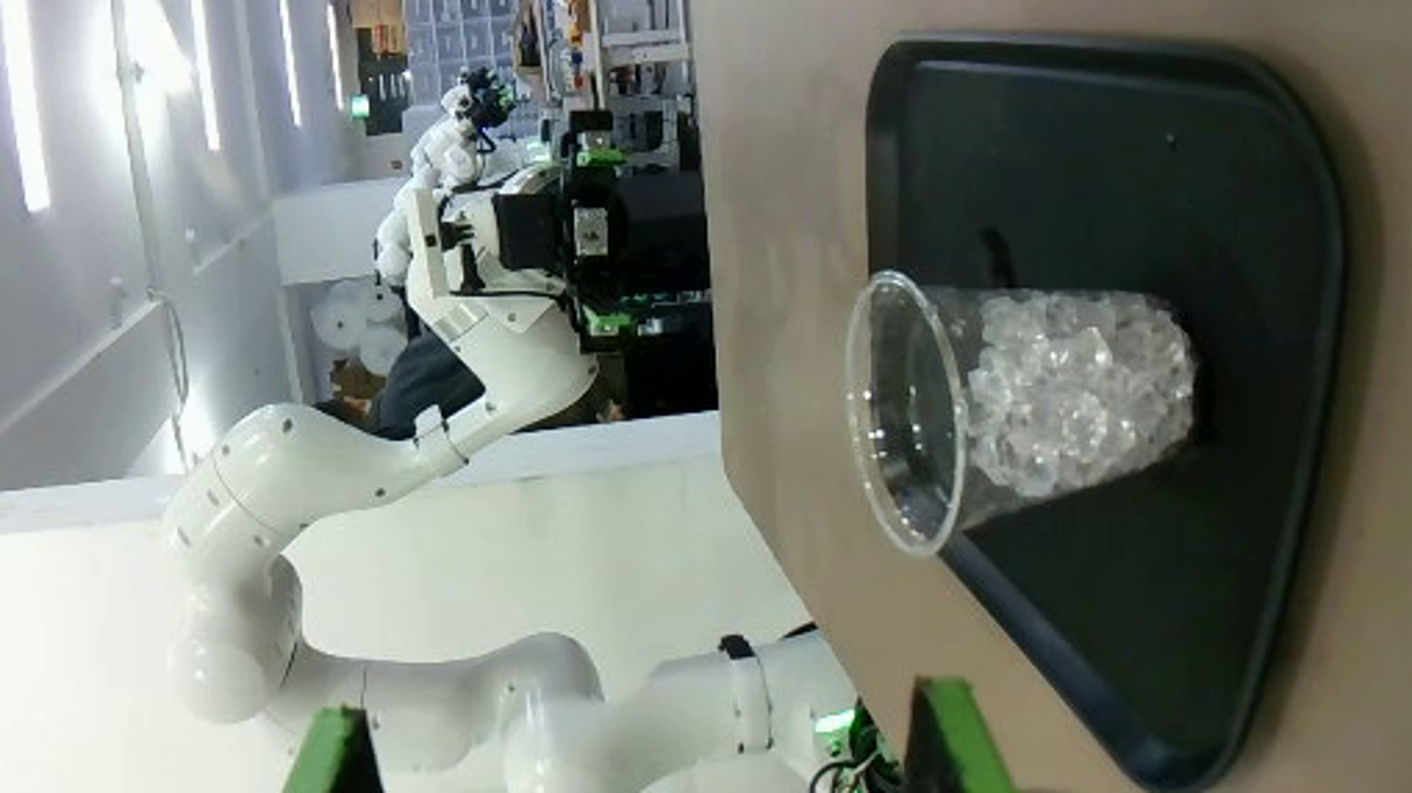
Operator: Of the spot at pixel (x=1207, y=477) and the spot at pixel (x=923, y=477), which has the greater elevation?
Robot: the spot at pixel (x=923, y=477)
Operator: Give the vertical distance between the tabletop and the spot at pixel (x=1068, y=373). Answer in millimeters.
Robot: 62 mm
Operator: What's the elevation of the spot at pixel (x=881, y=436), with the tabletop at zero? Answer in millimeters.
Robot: 101 mm
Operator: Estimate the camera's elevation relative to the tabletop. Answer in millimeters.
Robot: 236 mm
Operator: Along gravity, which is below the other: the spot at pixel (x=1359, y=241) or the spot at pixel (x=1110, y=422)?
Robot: the spot at pixel (x=1359, y=241)
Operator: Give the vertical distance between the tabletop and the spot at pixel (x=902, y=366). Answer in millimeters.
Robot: 94 mm
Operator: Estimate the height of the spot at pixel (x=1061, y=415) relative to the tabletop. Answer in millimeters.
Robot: 65 mm
